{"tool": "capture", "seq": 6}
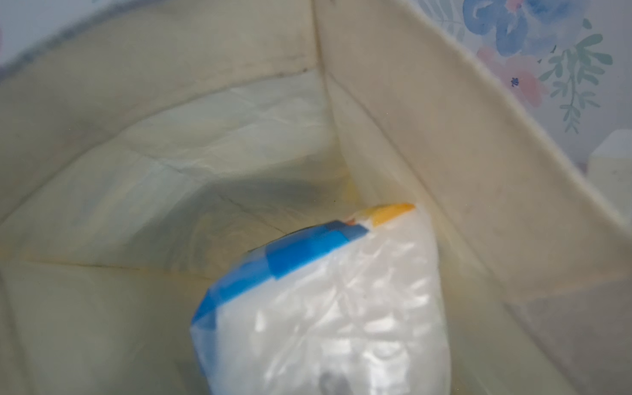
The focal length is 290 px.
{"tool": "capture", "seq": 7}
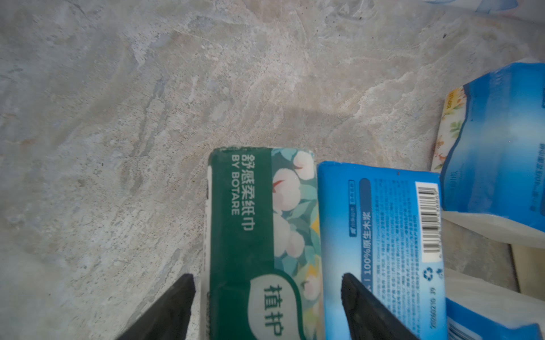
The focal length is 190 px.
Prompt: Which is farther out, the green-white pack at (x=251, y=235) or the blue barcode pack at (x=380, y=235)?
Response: The blue barcode pack.

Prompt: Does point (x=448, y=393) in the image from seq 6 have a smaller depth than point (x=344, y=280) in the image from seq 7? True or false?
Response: True.

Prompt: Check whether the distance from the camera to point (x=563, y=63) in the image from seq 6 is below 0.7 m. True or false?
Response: True.

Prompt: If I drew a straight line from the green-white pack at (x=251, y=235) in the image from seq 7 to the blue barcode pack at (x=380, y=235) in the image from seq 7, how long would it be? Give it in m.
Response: 0.08 m.

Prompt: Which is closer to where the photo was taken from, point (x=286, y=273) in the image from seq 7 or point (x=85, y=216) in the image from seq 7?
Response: Point (x=286, y=273) in the image from seq 7.

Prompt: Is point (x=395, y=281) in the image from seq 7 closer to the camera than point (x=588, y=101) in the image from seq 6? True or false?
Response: True.

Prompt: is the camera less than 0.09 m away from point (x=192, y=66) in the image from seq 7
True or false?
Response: False.

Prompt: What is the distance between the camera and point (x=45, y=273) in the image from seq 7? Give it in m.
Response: 0.15 m.

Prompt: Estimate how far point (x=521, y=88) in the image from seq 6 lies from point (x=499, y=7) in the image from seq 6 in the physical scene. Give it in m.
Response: 0.11 m.

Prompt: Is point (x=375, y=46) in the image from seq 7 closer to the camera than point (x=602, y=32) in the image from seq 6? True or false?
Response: True.

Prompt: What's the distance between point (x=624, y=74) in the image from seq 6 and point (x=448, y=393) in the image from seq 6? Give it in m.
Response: 0.46 m.

